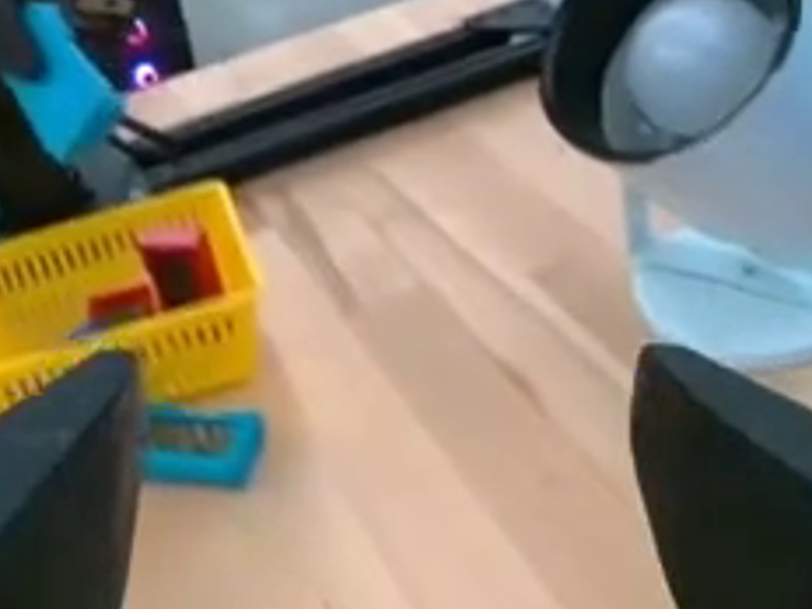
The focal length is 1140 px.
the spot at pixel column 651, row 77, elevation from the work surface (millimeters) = 132
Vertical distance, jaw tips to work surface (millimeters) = 280
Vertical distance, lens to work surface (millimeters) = 355
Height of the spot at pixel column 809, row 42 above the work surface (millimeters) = 157
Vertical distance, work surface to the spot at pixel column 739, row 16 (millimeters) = 154
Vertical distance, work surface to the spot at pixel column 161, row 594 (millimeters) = 0
